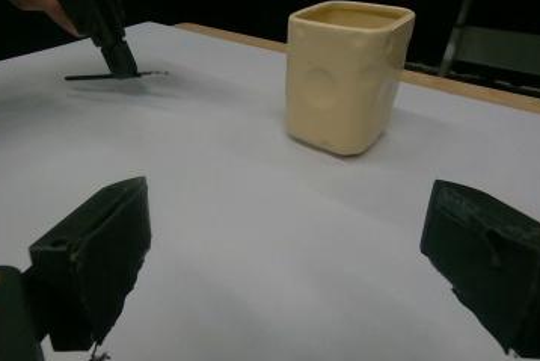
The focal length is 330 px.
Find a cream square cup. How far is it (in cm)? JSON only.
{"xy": [347, 35], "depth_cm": 22.8}
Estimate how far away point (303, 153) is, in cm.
30.5
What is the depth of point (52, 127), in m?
0.357
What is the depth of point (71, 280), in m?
0.061
